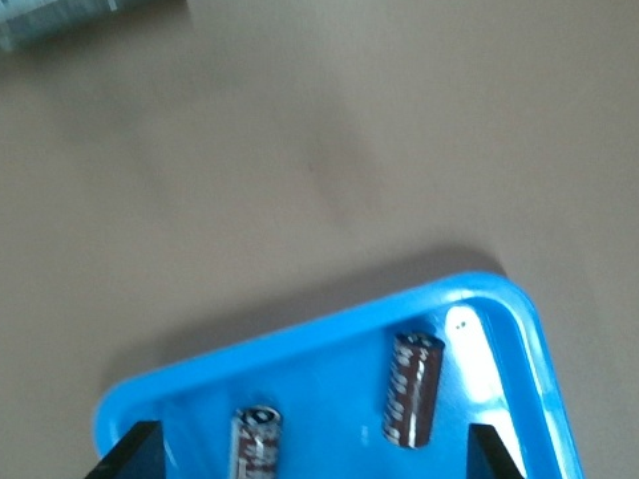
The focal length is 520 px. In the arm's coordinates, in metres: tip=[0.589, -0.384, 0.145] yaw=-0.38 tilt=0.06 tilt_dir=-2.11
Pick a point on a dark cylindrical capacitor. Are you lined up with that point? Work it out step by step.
Dark cylindrical capacitor: at (416, 364)
Spot straight below the gripper: (331, 339)
Error right in the image ≈ 0.046 m
Error up in the image ≈ -0.016 m
Image right, in the arm's axes = (cos(yaw), sin(yaw)) = (cos(-0.38), sin(-0.38)) = (0.929, -0.371)
Image up, in the arm's axes = (-sin(yaw), cos(yaw)) = (0.371, 0.929)
Move = error right * image right + error up * image up = 0.046 * (0.929, -0.371) + (-0.016) * (0.371, 0.929) = (0.037, -0.032) m
Goal = tip + move = (0.589, -0.384) + (0.037, -0.032) = (0.626, -0.416) m
Distance to move = sqrt(0.037^2 + (-0.032)^2) = 0.049 m
Lined up (within 0.02 m)? 0.049 >= 0.02, so no
